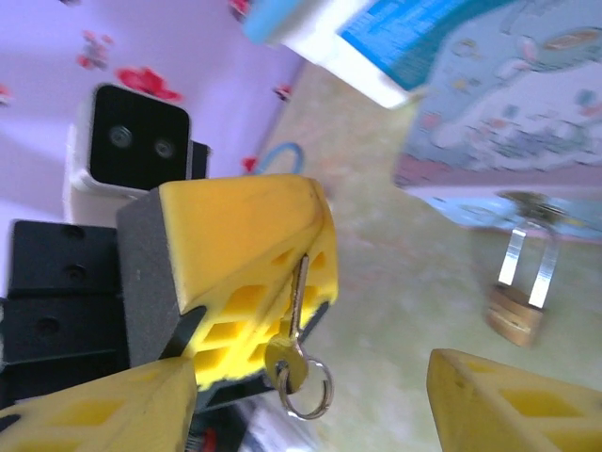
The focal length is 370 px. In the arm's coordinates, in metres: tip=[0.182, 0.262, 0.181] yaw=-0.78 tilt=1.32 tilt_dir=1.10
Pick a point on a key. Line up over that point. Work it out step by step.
Key: pixel (285, 350)
Spot straight below the gripper: (310, 370)
Offset right in the picture ≈ -0.003 m
Offset up in the picture ≈ 0.004 m
Picture right, in the arm's axes = (cos(yaw), sin(yaw)) = (cos(-0.78), sin(-0.78)) = (0.711, -0.703)
Picture up, in the arm's axes = (-sin(yaw), cos(yaw)) = (0.703, 0.711)
Move = offset right × picture right + offset up × picture up = -0.003 × (0.711, -0.703) + 0.004 × (0.703, 0.711) = (0.001, 0.005) m
Goal = tip + move = (0.182, 0.262) + (0.001, 0.005) = (0.183, 0.267) m
Distance to move = √(0.001² + 0.005²) = 0.005 m
Lined up before moving (within 0.02 m)? 0.005 < 0.02, so yes
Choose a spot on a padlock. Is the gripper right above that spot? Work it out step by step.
Padlock: pixel (514, 313)
Spot straight below the gripper: (310, 370)
Offset right in the picture ≈ 0.003 m
Offset up in the picture ≈ 0.066 m
Picture right, in the arm's axes = (cos(yaw), sin(yaw)) = (cos(-0.78), sin(-0.78)) = (0.711, -0.703)
Picture up, in the arm's axes = (-sin(yaw), cos(yaw)) = (0.703, 0.711)
Move = offset right × picture right + offset up × picture up = 0.003 × (0.711, -0.703) + 0.066 × (0.703, 0.711) = (0.049, 0.045) m
Goal = tip + move = (0.182, 0.262) + (0.049, 0.045) = (0.231, 0.307) m
Distance to move = √(0.049² + 0.045²) = 0.067 m
Lined up (within 0.02 m)? 0.067 ≥ 0.02, so no
